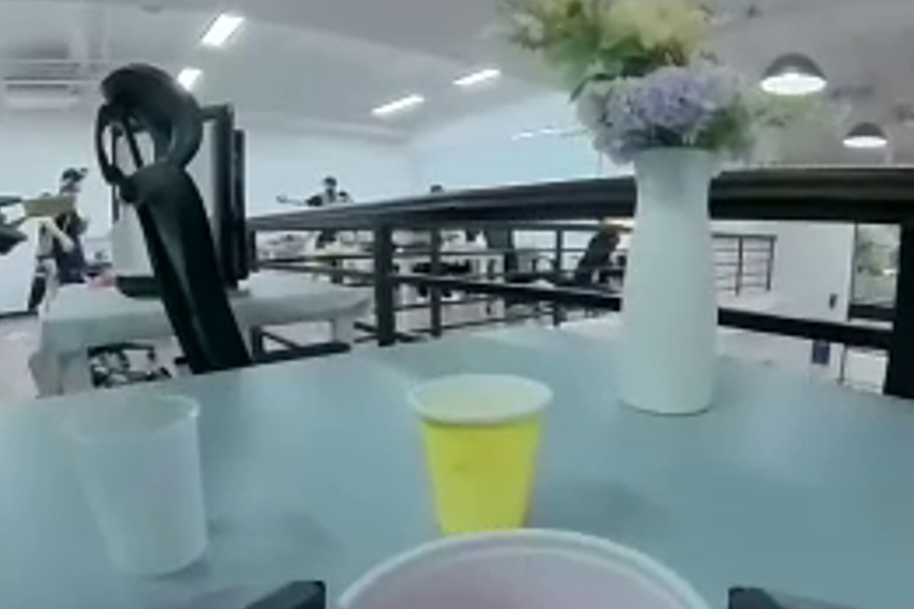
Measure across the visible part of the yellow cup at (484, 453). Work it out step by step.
Actual size: about 5.7 cm
Opposite edges: (425, 453), (537, 453)
Size in pixels = 537 - 425 = 112 px
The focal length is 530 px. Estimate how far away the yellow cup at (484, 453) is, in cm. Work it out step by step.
Distance = focal length * actual size / size in pixels = 530 * 5.7 / 112 = 27.0 cm
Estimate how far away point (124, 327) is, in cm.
101.4
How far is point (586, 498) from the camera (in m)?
0.33
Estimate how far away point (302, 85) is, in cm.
468.6
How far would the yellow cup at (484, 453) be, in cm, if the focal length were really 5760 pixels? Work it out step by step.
Distance = focal length * actual size / size in pixels = 5760 * 5.7 / 112 = 293.1 cm
